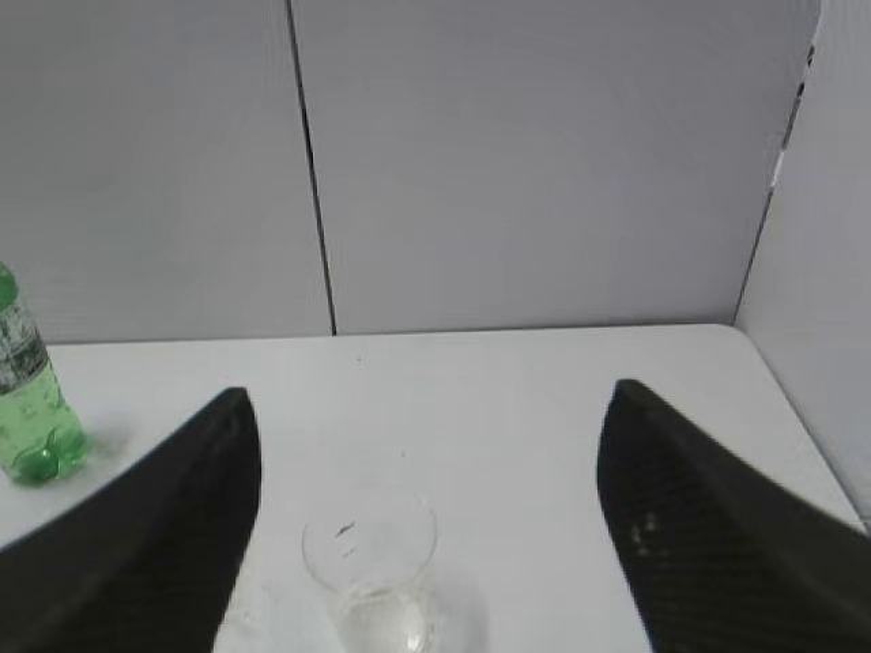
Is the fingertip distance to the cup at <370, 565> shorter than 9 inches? no
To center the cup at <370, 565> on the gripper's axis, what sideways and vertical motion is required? left 1.4 inches; down 10.4 inches
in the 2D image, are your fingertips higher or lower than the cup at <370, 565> higher
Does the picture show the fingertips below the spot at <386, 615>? no
